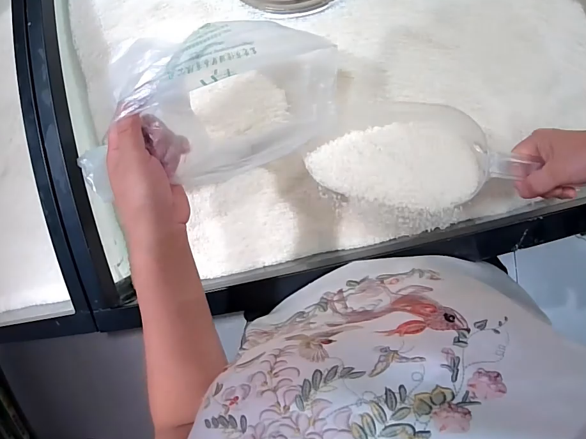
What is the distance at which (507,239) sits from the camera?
0.354m

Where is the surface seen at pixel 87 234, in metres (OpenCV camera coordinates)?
(-0.258, 0.015, 0.449)

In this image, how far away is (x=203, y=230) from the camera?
502 millimetres

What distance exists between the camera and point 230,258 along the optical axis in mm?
492

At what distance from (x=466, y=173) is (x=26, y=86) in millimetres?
538

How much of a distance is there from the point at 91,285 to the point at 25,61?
0.319 metres

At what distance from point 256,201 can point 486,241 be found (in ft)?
0.922

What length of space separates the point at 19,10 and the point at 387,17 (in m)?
0.504

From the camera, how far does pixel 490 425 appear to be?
15.3cm

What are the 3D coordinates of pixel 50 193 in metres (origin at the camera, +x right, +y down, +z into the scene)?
(-0.307, -0.037, 0.432)

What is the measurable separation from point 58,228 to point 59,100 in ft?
0.546

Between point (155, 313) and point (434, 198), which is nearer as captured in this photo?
point (155, 313)

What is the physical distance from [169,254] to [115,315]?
8.72 inches

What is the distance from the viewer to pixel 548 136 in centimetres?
30.6

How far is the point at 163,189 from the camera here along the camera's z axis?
0.293 m

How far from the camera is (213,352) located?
34.3cm

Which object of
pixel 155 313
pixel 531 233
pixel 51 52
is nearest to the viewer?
pixel 155 313

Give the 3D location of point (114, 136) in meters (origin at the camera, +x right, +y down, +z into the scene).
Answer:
(-0.143, -0.069, 0.290)

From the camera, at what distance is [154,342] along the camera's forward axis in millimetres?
309

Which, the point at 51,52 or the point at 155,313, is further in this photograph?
the point at 51,52

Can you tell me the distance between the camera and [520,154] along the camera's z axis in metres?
0.330

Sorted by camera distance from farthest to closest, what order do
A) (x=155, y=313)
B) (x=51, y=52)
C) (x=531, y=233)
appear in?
(x=51, y=52) → (x=531, y=233) → (x=155, y=313)
